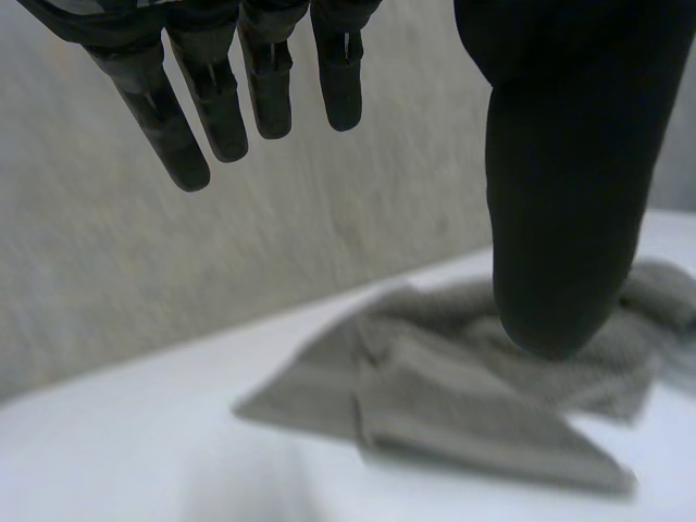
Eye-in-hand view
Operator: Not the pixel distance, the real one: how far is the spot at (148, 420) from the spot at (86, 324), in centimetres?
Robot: 25.0 cm
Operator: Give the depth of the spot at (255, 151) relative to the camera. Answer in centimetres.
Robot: 65.4 cm
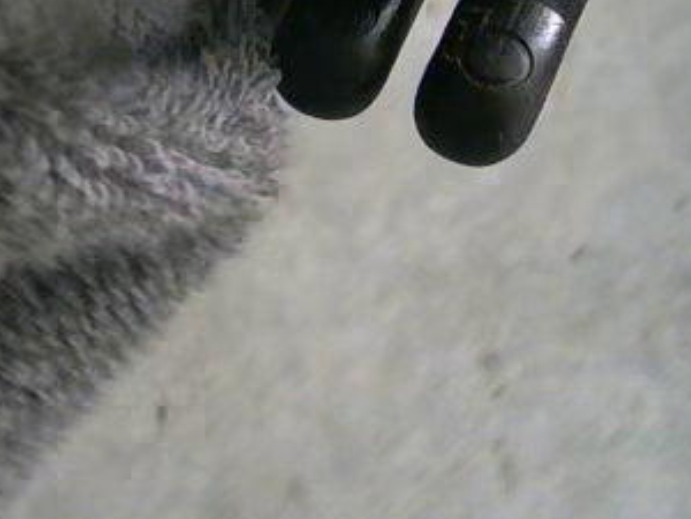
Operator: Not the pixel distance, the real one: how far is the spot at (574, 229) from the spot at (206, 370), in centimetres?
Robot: 31.7 cm
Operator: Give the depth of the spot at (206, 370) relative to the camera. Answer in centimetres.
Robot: 60.0 cm
